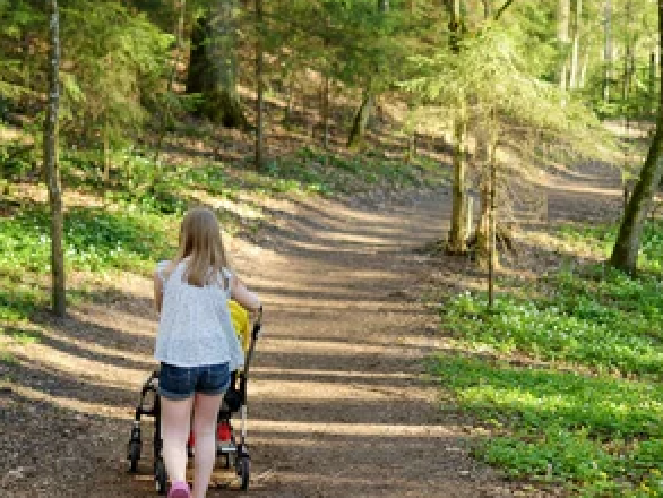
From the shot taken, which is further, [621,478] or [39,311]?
[39,311]

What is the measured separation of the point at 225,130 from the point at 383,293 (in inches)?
413

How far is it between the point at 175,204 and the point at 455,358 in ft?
25.0

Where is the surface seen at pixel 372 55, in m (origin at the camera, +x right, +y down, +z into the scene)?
(0.94, -4.46, 19.36)

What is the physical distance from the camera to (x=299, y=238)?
17603 mm

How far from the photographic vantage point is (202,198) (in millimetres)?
17319

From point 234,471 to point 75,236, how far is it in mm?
7483

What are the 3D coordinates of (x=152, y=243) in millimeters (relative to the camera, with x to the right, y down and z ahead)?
(-2892, -123, 14702)

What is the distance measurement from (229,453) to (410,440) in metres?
1.78

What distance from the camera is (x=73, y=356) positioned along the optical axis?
1014 centimetres

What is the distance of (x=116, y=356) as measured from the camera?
10.7 metres

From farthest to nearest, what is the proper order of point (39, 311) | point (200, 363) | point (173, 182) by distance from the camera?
point (173, 182), point (39, 311), point (200, 363)

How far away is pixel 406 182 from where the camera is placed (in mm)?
24311

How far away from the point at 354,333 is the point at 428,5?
1241 cm

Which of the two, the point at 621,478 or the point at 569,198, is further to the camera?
the point at 569,198

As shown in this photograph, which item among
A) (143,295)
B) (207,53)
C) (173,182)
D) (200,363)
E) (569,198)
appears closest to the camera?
(200,363)

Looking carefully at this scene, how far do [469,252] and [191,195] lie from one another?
18.3ft

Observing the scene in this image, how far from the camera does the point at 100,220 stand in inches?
575

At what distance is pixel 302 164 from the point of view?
22197mm

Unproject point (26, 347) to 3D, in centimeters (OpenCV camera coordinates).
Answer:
(-321, 102, 982)

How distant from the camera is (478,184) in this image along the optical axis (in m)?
14.2

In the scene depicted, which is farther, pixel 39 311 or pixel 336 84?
pixel 336 84

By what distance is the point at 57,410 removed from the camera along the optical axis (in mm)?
8507
